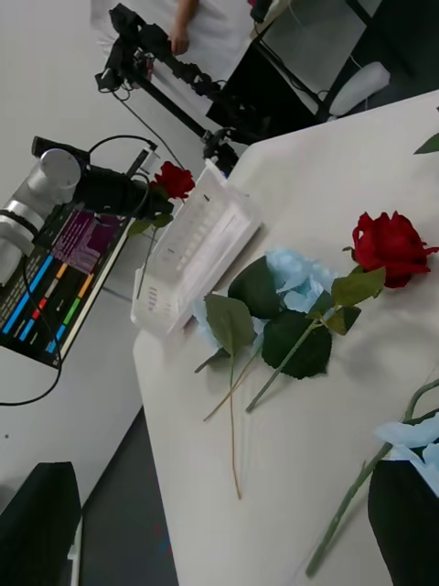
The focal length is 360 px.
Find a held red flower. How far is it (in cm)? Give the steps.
Pixel: (175, 180)
Opposite edges: (161, 172), (189, 191)
Span in the image = √((189 − 161)² + (191 − 172)²) = 34 px
Real span ≈ 7.0 cm
Depth = focal length × real span ÷ span in the image = 360 × 7.0 ÷ 34 = 74.1 cm
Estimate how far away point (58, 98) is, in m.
1.990
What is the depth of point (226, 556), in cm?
41.1
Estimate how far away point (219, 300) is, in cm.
49.4
